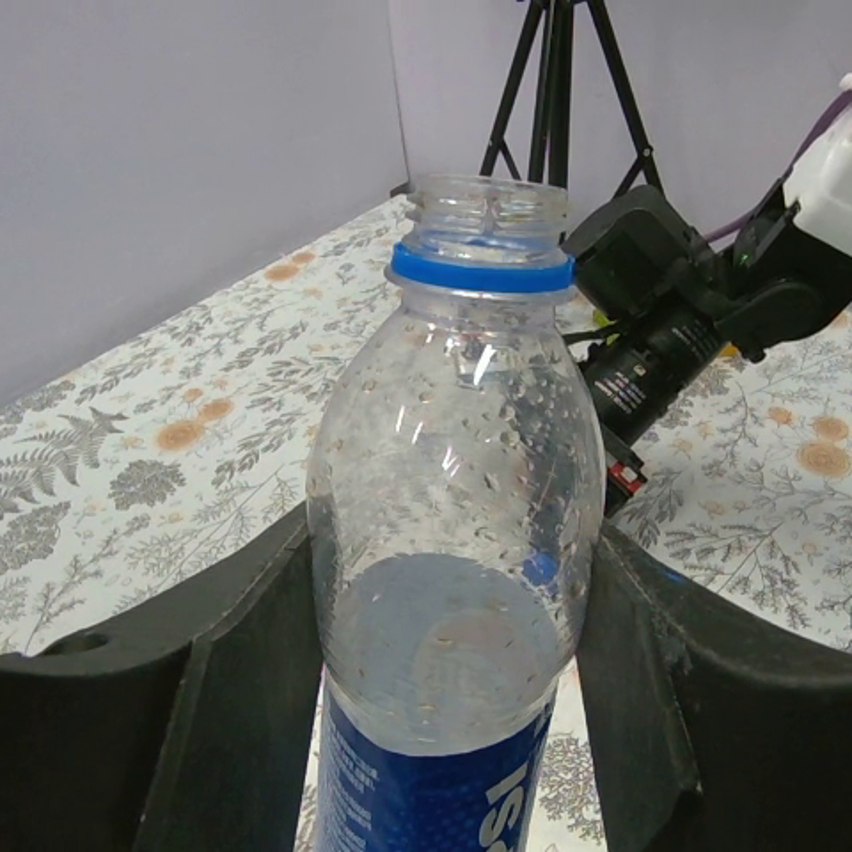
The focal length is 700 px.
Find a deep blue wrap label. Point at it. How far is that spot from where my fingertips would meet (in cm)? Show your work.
Where the fingertips would meet: at (451, 517), depth ≈ 14.9 cm
Deep blue wrap label: at (384, 799), depth ≈ 12.7 cm
Forward = object depth − fingertip depth = 12.7 − 14.9 = -2.2 cm
Right of the fingertips ≈ -1.2 cm
Down from the fingertips ≈ 5.0 cm
Distance = √(forward² + right² + down²) = √((-2.2)² + (-1.2)² + 5.0²) = 5.6 cm
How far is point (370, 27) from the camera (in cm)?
86.3
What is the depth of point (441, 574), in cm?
11.1
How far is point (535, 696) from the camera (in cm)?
12.4
